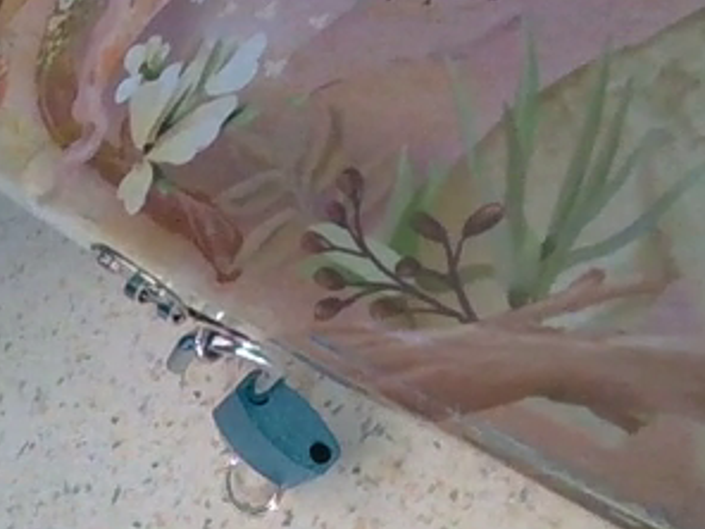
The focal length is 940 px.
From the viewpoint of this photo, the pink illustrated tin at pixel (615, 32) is 10.2cm away.
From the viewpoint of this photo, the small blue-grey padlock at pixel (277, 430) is 19.3cm away.
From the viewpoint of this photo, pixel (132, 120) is 15.1cm away.
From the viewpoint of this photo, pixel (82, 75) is 16.7cm away.
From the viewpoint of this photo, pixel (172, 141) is 14.2cm away.
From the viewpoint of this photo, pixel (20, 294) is 30.7cm away.
